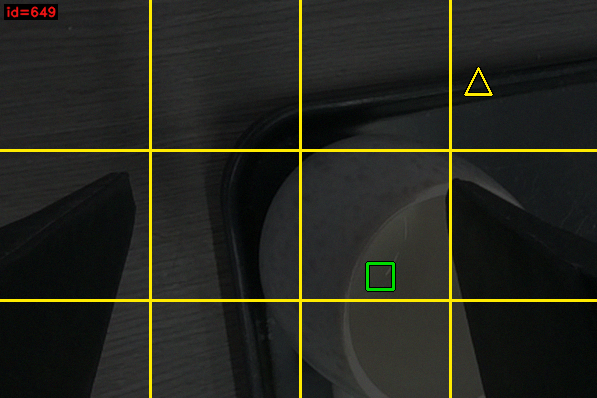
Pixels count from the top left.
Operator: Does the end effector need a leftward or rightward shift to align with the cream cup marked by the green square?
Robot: right
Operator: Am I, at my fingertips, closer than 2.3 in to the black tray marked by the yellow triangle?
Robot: no
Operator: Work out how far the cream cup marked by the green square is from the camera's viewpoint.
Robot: 9.8 in
